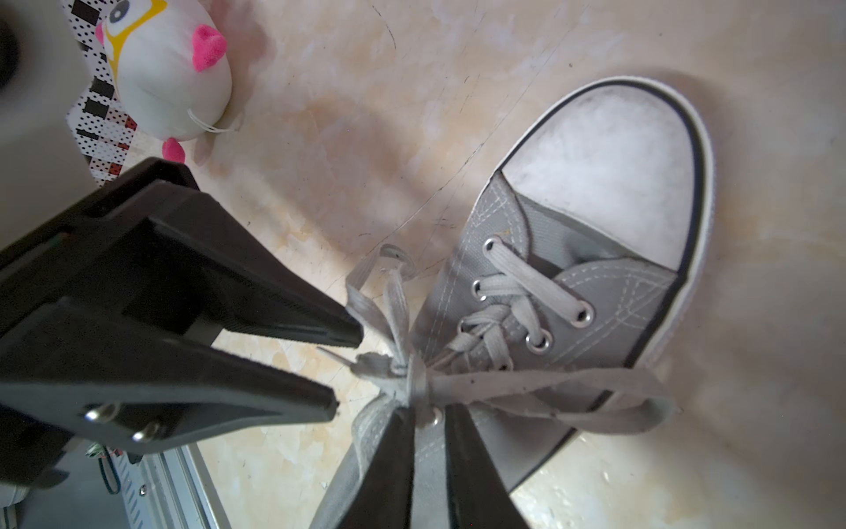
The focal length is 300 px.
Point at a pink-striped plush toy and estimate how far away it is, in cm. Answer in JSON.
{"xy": [163, 41], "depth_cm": 24.8}
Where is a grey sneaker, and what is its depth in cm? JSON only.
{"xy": [556, 302], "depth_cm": 10.6}
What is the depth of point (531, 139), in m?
0.122
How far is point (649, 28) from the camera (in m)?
0.136
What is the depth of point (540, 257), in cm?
11.3
